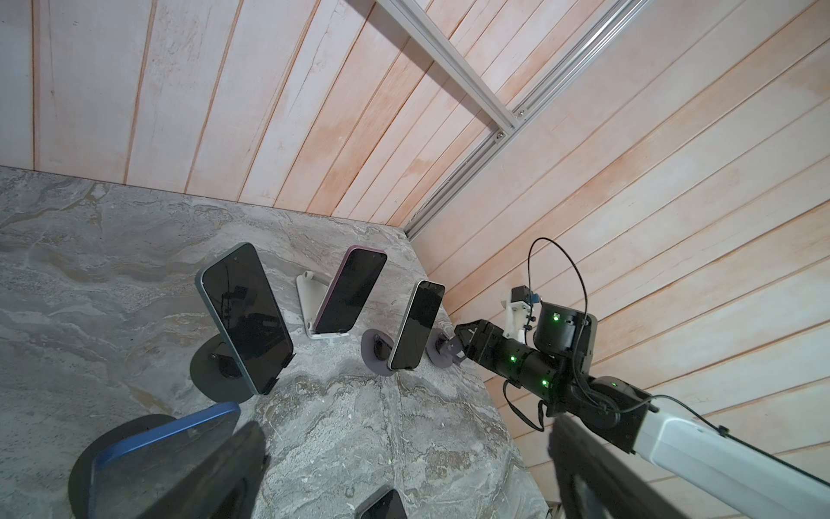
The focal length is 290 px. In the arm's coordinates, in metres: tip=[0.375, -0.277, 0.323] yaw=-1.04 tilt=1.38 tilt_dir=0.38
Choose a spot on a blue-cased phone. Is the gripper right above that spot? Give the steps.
Blue-cased phone: pixel (165, 459)
Where the gripper would land: below the picture
Offset right in the picture ≈ -0.053 m
Offset up in the picture ≈ 0.028 m
Picture right, in the arm's axes = (cos(yaw), sin(yaw)) = (cos(-1.04), sin(-1.04)) = (0.506, -0.862)
Picture up, in the arm's axes = (-sin(yaw), cos(yaw)) = (0.862, 0.506)
Move = offset right * picture right + offset up * picture up = -0.053 * (0.506, -0.862) + 0.028 * (0.862, 0.506) = (-0.003, 0.060) m
Target = tip + move = (0.375, -0.277) + (-0.003, 0.060) = (0.372, -0.217) m
Distance to move = sqrt((-0.003)^2 + 0.060^2) = 0.060 m
Lined up (within 0.02 m)? 0.060 >= 0.02, so no
